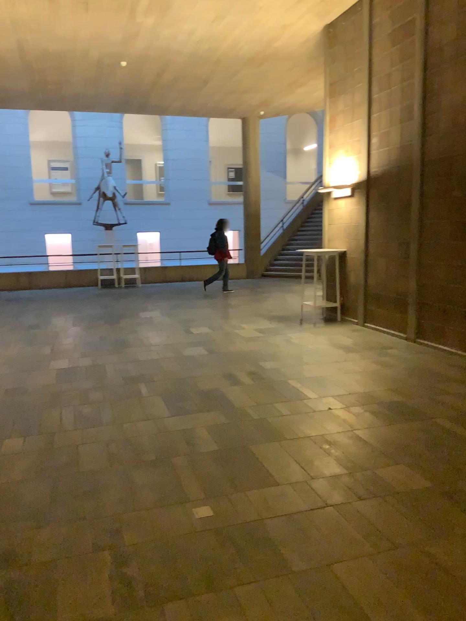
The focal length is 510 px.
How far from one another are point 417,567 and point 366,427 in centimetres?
164

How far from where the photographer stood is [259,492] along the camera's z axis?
3002 millimetres

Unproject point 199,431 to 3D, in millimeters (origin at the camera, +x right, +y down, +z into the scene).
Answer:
(-251, 975, 3912)

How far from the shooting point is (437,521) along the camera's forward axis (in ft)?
8.71

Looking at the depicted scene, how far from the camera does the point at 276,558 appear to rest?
240cm

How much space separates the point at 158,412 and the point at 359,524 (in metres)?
2.12

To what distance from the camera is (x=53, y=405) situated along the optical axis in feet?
14.7

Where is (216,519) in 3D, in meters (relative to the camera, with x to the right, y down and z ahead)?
(-0.08, 1.14, 2.73)

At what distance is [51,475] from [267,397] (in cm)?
204

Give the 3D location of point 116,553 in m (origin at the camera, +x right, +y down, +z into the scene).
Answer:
(-0.55, 1.20, 2.47)

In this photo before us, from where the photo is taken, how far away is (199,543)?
252cm

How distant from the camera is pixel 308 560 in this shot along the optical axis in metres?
2.38

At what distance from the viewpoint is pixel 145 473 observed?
3.26m

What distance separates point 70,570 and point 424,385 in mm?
3571

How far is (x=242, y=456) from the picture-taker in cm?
348

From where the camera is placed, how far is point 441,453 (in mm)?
3424
